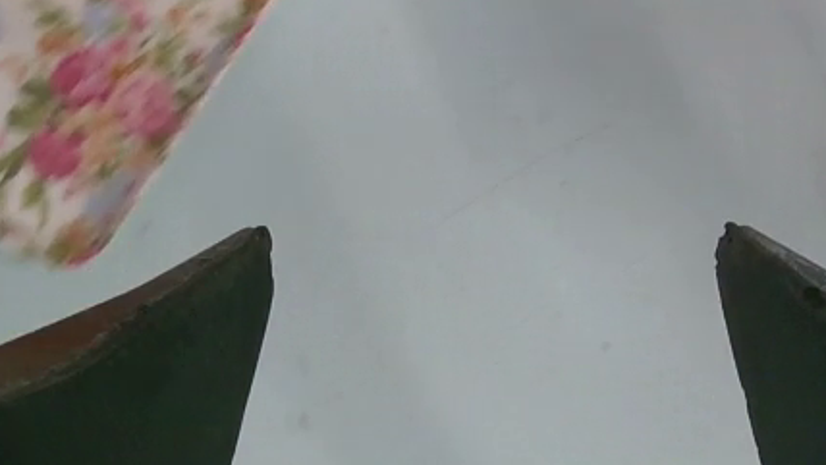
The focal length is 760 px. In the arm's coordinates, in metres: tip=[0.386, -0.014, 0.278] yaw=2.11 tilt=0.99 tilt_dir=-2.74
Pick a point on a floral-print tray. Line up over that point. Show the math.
Floral-print tray: pixel (49, 53)
Going straight down, the gripper lands at: (403, 233)
Offset right in the image ≈ -0.177 m
Offset up in the image ≈ 0.091 m
Image right, in the arm's axes = (cos(yaw), sin(yaw)) = (cos(2.11), sin(2.11)) = (-0.513, 0.858)
Image up, in the arm's axes = (-sin(yaw), cos(yaw)) = (-0.858, -0.513)
Move = offset right * image right + offset up * image up = -0.177 * (-0.513, 0.858) + 0.091 * (-0.858, -0.513) = (0.013, -0.199) m
Goal = tip + move = (0.386, -0.014) + (0.013, -0.199) = (0.399, -0.213) m
Distance to move = sqrt(0.013^2 + (-0.199)^2) = 0.199 m
Lined up already (within 0.02 m)? 0.199 >= 0.02, so no
